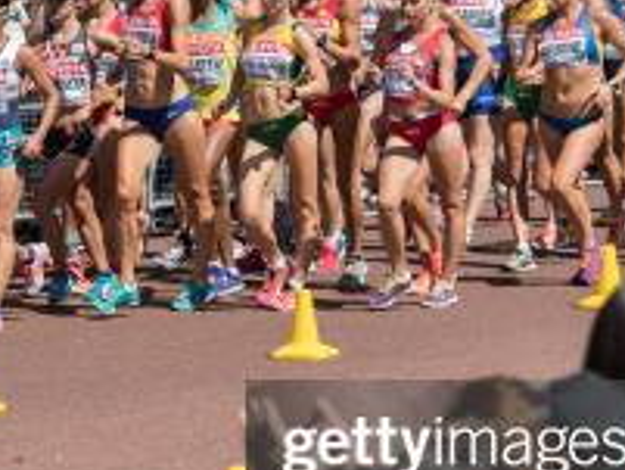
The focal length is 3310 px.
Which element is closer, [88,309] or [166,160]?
[88,309]

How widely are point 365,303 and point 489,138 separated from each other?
1.42 m

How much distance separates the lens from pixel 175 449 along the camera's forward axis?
1360 centimetres

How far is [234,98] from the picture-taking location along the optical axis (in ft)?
59.1

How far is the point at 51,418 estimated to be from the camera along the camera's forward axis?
47.4ft

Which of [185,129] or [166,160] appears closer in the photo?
[185,129]

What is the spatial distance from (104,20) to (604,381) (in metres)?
11.9

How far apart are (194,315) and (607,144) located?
2884 millimetres

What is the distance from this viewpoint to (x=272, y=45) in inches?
713

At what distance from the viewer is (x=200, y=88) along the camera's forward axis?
17.8m

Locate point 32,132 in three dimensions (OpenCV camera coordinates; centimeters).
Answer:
(-162, -59, 1909)

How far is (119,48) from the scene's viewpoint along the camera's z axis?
691 inches

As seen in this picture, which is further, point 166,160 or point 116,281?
point 166,160

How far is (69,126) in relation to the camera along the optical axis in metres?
17.9

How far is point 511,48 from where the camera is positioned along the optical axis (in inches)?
763

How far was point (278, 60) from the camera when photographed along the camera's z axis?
59.4 ft

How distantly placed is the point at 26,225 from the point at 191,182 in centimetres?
313

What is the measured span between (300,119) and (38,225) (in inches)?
65.6

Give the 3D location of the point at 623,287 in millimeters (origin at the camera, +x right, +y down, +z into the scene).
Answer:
(572, 98, 6162)

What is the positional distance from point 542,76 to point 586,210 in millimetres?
809

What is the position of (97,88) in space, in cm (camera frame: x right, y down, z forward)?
(-116, -79, 1789)
